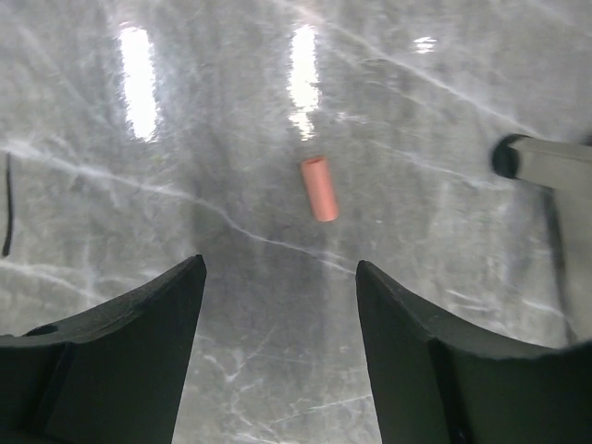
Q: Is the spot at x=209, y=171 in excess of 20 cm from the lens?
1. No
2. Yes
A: 1. No
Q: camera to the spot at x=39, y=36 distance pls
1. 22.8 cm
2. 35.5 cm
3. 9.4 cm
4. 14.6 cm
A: 4. 14.6 cm
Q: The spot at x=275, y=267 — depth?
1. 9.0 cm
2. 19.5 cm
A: 2. 19.5 cm
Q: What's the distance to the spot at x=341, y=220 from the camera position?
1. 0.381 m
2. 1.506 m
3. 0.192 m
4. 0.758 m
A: 3. 0.192 m
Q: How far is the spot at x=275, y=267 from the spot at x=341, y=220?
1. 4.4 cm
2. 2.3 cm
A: 1. 4.4 cm
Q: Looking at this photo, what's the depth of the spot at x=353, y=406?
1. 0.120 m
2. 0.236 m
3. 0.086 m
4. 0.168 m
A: 2. 0.236 m
